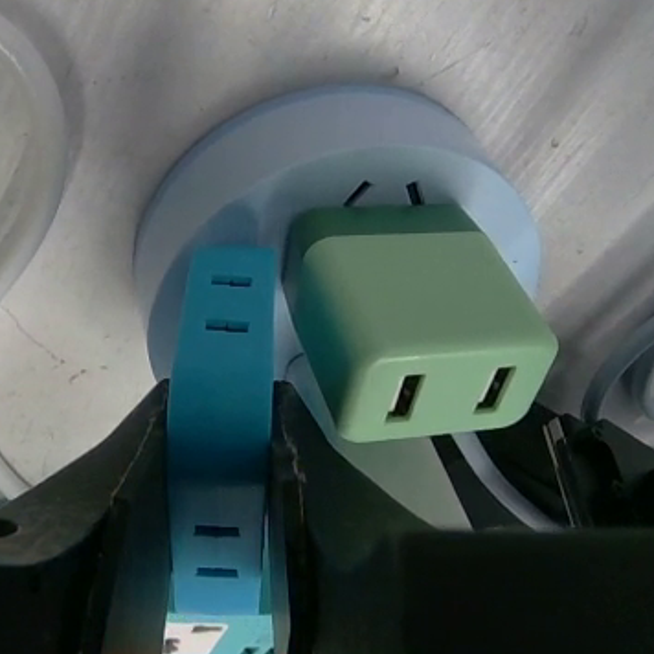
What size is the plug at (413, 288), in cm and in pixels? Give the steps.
True size ≈ 5.0 cm
Edges: (392, 206), (451, 432)
Size in the image = √((451 - 392)² + (432 - 206)²) = 234 px
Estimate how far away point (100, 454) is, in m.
0.10
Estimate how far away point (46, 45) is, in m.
0.15
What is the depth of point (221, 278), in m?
0.13
